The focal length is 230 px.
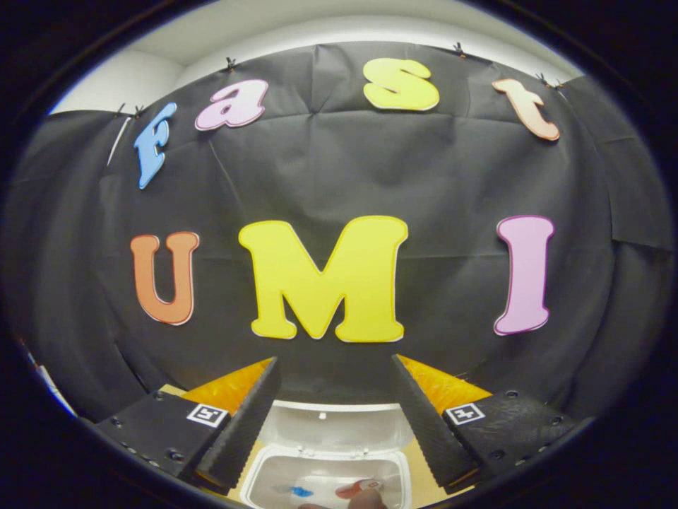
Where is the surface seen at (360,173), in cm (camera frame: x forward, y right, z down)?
(44.3, 4.5, -19.1)

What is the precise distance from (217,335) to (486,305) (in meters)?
0.635

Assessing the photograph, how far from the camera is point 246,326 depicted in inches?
18.47

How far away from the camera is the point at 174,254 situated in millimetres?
481

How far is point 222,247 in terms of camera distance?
471 millimetres

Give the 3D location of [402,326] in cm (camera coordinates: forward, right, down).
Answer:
(43.4, 13.1, 16.8)

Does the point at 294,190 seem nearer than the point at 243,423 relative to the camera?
No

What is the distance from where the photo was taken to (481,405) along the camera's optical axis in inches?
2.34

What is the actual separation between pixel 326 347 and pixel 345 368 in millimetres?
75

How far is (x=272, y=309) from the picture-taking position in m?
0.461

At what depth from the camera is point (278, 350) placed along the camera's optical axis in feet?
1.521

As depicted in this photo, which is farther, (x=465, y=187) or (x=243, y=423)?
(x=465, y=187)

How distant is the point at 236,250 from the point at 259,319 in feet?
0.599

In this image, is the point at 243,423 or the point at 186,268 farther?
the point at 186,268

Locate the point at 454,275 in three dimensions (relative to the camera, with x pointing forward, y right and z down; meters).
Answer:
(0.416, 0.234, 0.046)

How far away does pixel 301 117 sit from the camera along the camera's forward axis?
45.4 centimetres

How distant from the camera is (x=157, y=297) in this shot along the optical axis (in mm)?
484

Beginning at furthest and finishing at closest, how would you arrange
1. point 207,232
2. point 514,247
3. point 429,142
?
point 207,232, point 429,142, point 514,247

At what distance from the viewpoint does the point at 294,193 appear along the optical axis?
1.492 ft

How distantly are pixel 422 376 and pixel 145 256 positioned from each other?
74.2 cm

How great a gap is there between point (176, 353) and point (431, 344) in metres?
0.696

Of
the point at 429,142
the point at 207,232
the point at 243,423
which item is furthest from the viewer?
the point at 207,232

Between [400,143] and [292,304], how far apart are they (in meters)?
0.456
